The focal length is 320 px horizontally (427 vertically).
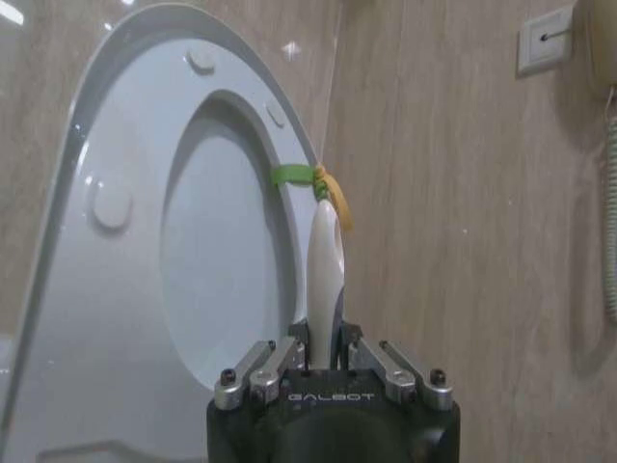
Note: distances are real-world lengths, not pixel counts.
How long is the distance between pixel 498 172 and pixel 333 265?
0.611 m

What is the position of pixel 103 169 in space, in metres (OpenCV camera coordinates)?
(-0.189, -0.046, 0.289)

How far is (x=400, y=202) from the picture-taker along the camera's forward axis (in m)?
0.799

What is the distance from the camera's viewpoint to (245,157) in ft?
1.624

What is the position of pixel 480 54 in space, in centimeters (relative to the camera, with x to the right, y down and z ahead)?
(40.2, -31.6, 72.6)

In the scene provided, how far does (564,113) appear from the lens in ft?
1.940

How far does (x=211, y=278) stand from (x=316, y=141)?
0.646 m

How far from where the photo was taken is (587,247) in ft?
1.750

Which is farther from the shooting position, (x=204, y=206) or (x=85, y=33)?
(x=85, y=33)

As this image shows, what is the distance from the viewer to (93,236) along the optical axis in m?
0.266

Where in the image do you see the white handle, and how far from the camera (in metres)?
(325, 280), 0.191 metres

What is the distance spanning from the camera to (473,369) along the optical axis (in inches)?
24.38

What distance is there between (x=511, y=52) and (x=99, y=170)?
0.789 metres

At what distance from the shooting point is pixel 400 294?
0.754 meters

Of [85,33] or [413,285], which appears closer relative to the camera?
[85,33]

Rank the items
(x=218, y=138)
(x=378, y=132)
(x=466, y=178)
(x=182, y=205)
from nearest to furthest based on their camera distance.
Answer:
(x=182, y=205) < (x=218, y=138) < (x=466, y=178) < (x=378, y=132)

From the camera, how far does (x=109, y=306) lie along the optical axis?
0.869ft

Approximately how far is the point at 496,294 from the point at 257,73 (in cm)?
55.4
